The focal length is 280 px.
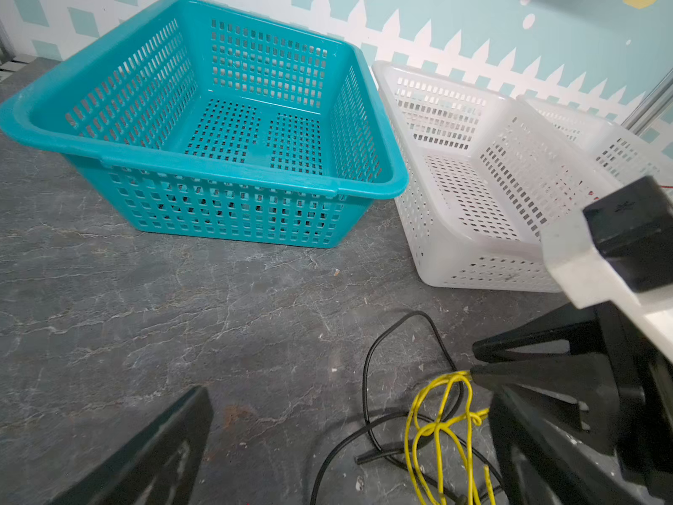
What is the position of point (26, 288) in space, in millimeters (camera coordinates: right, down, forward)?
(-224, 24, 216)

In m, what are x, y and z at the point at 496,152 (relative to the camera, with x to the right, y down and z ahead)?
(0.272, -0.157, 0.461)

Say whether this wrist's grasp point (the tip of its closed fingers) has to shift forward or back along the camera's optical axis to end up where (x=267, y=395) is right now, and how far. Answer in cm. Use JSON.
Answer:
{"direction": "forward", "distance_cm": 11.0}

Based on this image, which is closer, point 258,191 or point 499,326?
point 258,191

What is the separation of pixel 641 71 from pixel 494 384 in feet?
2.558

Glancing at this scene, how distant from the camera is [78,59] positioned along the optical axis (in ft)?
0.716

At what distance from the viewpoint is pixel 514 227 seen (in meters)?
0.398

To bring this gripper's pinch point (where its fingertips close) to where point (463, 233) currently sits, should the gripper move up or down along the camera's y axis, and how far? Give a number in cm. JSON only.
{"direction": "up", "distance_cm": 6.0}

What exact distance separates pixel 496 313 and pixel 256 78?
0.452 meters

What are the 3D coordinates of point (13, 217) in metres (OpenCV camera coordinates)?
(-0.268, -0.027, 0.247)

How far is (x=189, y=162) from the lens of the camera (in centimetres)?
17.8

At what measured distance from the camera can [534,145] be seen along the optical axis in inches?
15.84

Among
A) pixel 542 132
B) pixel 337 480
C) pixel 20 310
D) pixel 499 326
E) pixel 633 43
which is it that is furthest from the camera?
pixel 633 43

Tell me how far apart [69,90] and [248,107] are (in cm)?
26.8

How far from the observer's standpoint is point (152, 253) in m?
0.254

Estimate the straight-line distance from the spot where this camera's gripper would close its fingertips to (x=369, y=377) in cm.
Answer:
14.3

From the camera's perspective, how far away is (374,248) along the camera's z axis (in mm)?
317

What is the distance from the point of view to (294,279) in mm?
269

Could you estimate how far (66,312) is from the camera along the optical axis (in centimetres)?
21.2

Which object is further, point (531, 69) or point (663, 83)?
point (663, 83)

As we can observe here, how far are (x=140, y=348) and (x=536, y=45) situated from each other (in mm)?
722

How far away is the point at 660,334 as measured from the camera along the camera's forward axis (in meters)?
0.110

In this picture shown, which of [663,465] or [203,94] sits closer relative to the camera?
[663,465]

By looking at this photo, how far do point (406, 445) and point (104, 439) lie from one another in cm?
18.6

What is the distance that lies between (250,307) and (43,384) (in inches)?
4.99

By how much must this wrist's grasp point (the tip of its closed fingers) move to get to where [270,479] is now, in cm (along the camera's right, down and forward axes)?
(-4.4, 8.1, 8.3)

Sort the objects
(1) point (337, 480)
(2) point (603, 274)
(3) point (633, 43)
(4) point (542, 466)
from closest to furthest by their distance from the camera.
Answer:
(4) point (542, 466) < (2) point (603, 274) < (1) point (337, 480) < (3) point (633, 43)
